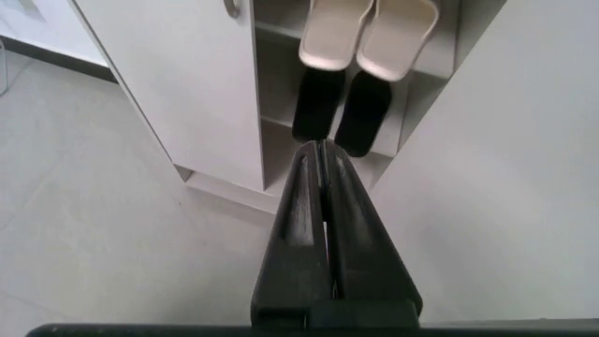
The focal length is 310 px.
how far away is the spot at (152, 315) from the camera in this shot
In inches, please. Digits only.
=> 20.9
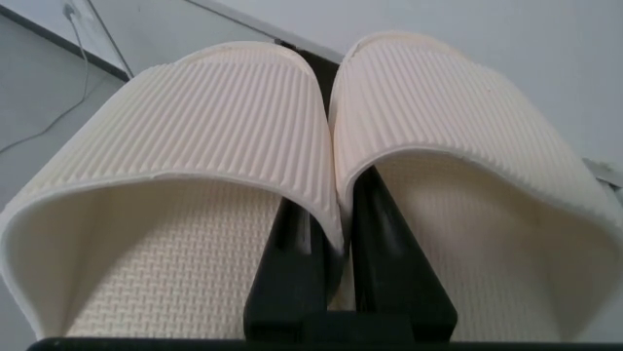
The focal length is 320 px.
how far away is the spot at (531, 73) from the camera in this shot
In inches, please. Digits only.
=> 6.7
